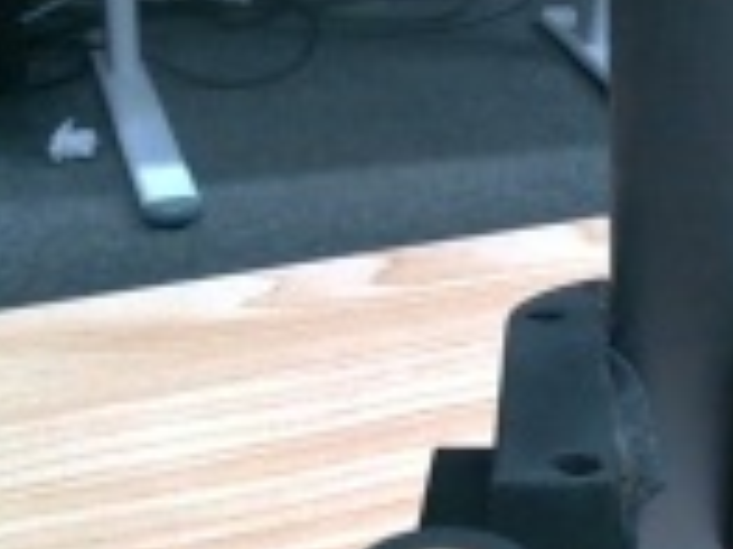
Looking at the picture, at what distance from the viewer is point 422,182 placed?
1743mm

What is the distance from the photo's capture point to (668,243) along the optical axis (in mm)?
95

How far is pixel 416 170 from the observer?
176.9cm

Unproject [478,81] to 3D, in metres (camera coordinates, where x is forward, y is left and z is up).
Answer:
(2.049, -0.194, 0.322)

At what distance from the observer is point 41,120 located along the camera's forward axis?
71.98 inches

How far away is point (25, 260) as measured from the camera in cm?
153.2

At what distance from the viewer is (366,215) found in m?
1.669

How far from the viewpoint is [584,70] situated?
2131 millimetres

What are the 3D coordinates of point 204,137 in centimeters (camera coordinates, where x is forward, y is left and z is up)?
(174.7, 21.6, 18.8)

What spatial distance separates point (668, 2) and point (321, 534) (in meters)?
0.295

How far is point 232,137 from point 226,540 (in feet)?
4.718

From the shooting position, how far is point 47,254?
155.2 centimetres

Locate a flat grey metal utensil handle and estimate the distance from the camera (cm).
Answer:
(719, 70), 8.7 cm
